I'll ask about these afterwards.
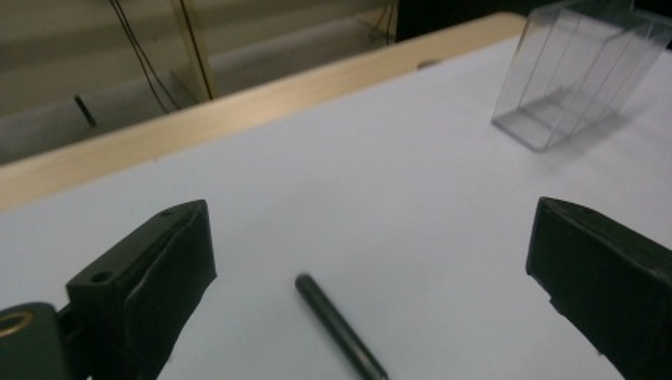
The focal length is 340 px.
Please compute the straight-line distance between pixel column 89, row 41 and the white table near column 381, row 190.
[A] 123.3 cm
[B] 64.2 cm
A
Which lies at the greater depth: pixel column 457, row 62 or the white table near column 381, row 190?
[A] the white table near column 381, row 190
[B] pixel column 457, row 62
B
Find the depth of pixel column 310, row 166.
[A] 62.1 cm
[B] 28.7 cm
B
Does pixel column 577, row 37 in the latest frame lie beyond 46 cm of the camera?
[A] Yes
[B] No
B
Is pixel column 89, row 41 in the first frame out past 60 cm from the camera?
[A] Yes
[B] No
A
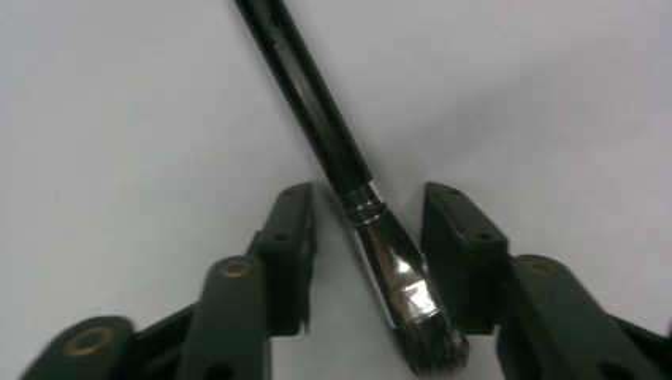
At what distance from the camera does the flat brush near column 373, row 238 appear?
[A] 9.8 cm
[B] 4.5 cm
A
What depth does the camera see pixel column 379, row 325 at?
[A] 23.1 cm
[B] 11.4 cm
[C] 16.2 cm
B
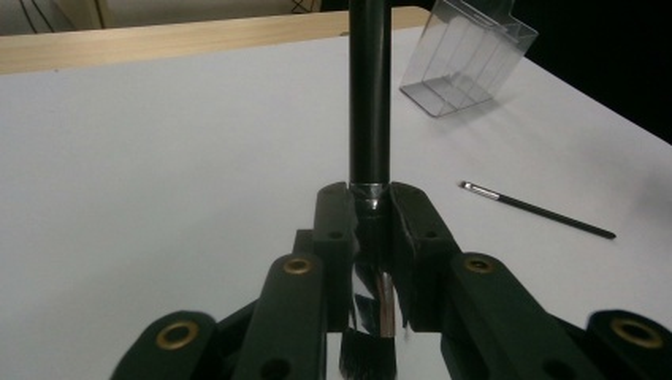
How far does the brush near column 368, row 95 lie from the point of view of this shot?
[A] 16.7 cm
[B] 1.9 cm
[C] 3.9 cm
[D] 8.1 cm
D
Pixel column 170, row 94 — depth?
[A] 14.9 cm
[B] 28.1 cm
B
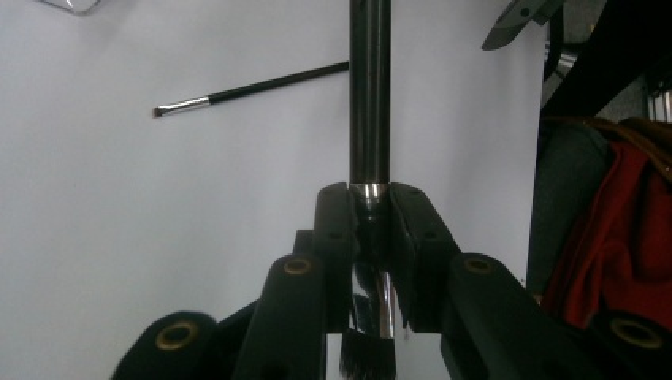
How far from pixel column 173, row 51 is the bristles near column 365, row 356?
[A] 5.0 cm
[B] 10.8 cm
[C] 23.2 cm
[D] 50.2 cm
C
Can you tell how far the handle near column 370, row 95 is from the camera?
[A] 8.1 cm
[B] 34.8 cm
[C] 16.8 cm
A
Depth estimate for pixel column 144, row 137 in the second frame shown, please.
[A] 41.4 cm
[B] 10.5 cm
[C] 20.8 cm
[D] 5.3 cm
B
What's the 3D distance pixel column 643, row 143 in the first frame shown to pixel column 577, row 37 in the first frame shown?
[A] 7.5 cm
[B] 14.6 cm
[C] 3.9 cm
B
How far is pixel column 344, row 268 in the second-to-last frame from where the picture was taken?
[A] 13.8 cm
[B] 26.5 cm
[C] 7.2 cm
C
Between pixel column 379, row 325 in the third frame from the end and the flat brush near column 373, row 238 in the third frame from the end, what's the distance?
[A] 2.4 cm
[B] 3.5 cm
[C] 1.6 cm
B
